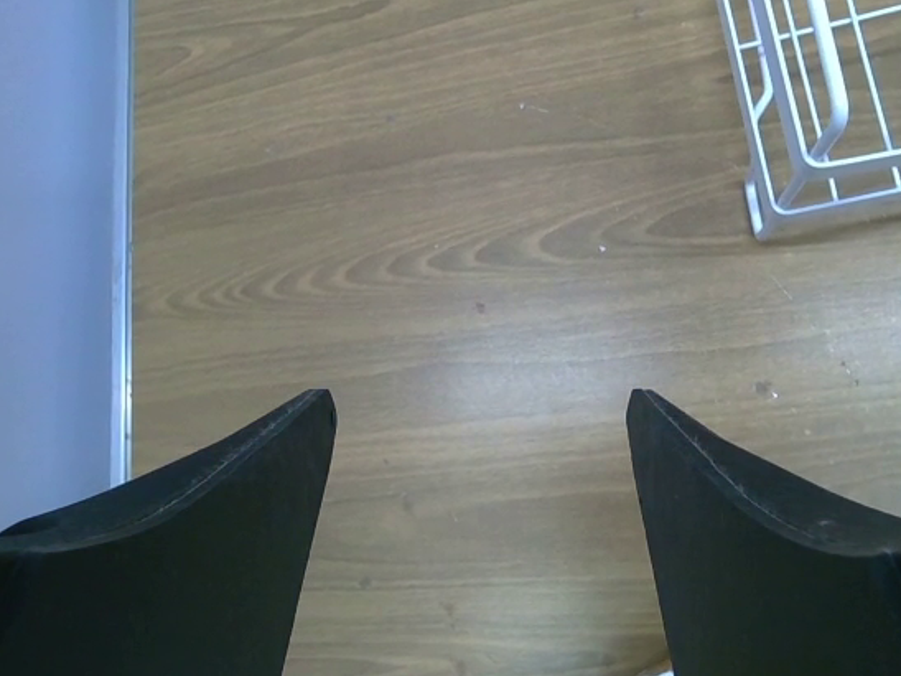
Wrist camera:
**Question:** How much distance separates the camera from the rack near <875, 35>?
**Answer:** about 330 mm

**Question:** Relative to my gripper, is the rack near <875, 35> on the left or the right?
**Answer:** right

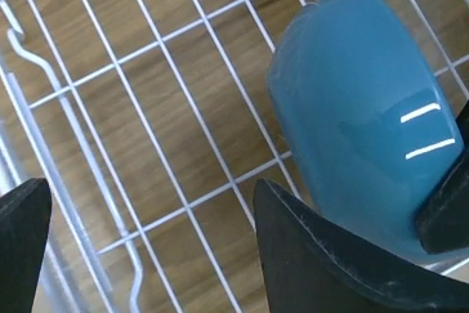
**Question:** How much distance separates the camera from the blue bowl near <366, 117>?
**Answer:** about 156 mm

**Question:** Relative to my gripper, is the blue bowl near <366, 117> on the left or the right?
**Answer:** right

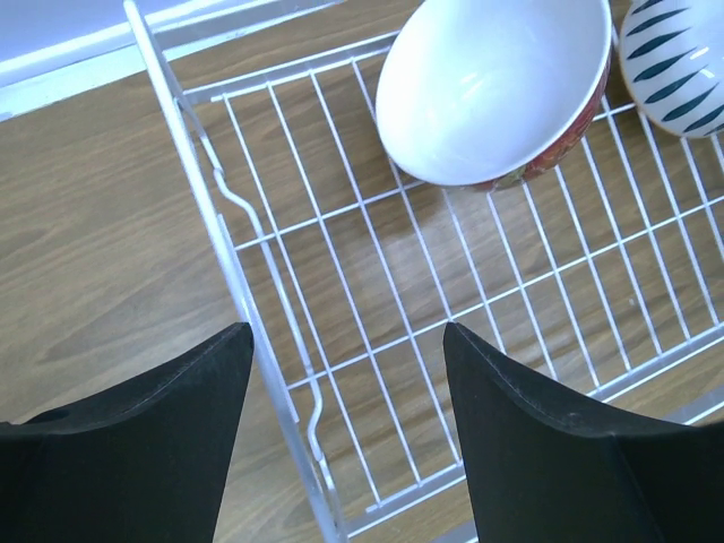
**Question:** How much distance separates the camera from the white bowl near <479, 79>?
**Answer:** about 239 mm

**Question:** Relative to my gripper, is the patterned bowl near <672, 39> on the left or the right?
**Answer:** right

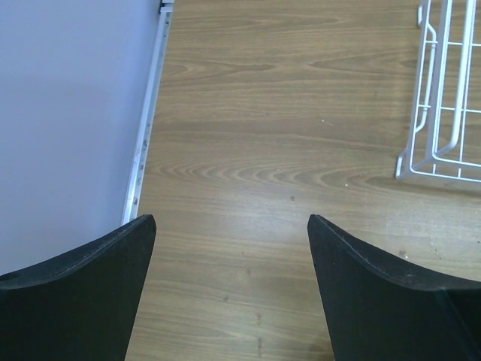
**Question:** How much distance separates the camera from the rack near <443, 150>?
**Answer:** about 256 mm

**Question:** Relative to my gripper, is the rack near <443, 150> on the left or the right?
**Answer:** right

